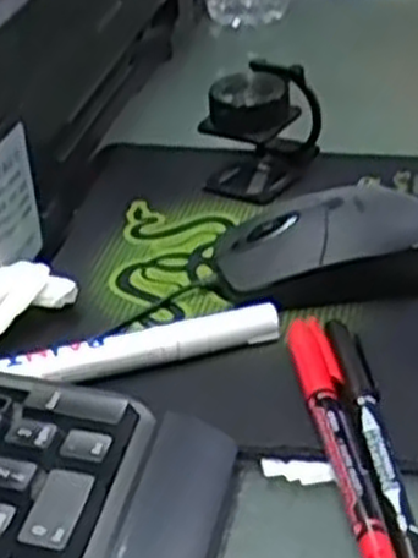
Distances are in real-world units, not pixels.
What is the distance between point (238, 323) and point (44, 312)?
0.272ft

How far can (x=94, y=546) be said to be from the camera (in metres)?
0.280

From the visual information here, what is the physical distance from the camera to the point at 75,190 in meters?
0.509

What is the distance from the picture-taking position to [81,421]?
319mm

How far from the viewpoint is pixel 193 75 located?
71.6 cm

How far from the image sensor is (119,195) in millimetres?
528

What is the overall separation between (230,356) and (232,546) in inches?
3.97

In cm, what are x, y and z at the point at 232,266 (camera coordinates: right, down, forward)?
(1.0, -0.5, 42.2)

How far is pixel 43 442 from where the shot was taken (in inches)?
12.10

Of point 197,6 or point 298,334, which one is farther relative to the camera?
point 197,6

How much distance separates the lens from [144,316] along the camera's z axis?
1.388 feet

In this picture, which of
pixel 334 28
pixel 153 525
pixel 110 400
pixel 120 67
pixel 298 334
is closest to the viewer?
pixel 153 525

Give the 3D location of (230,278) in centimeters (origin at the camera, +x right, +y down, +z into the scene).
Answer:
(0.9, 0.0, 42.0)

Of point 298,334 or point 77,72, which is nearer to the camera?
point 298,334

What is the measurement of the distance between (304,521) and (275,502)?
1.4 cm

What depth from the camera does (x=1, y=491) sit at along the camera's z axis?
0.946 feet

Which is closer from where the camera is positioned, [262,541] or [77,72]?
[262,541]

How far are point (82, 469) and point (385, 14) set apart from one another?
0.653 m

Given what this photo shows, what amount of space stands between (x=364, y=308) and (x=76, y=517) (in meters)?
0.184

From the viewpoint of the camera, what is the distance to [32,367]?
14.64 inches

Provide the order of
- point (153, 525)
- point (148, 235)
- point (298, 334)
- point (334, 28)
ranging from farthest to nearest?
point (334, 28) → point (148, 235) → point (298, 334) → point (153, 525)

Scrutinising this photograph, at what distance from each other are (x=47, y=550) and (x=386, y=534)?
105 mm

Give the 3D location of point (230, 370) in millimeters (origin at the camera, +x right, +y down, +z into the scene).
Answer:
(9, 37, 390)
